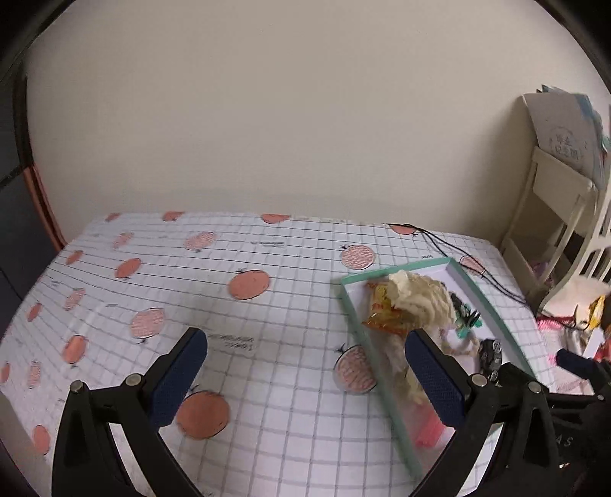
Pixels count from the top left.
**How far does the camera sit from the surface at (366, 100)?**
About 38.2 cm.

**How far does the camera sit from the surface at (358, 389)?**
About 24.5 cm.

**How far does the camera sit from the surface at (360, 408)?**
About 22.7 cm.

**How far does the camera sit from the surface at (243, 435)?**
About 20.5 cm.

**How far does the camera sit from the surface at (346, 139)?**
About 44.9 cm.

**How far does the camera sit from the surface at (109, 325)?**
About 30.7 cm.

